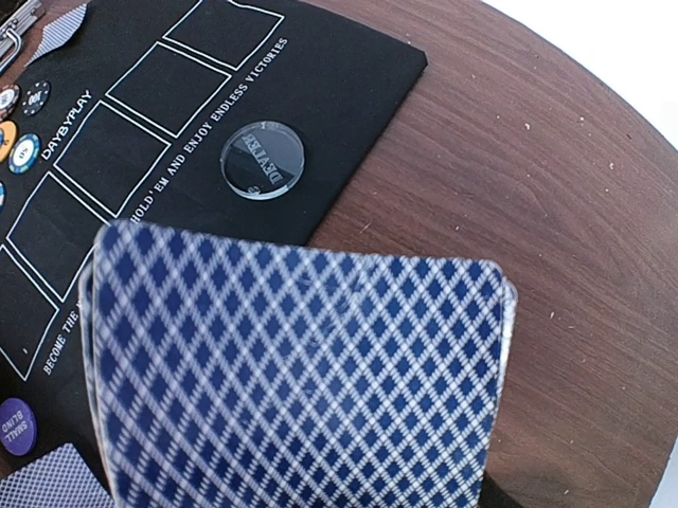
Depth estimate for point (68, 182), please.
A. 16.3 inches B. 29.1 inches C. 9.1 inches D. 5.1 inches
C.
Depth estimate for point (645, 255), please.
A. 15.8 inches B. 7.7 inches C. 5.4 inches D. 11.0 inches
D.
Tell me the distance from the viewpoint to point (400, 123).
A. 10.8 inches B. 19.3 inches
A.
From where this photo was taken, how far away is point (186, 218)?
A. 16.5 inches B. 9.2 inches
B.
